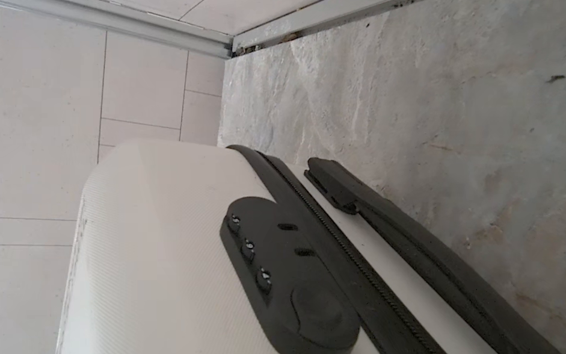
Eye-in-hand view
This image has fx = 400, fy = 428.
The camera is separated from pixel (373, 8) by 36 centimeters.
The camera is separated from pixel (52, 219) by 62 centimeters.
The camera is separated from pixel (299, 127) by 44 centimeters.
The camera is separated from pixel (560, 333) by 20 centimeters.
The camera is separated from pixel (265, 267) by 15 centimeters.
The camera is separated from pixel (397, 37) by 32 centimeters.
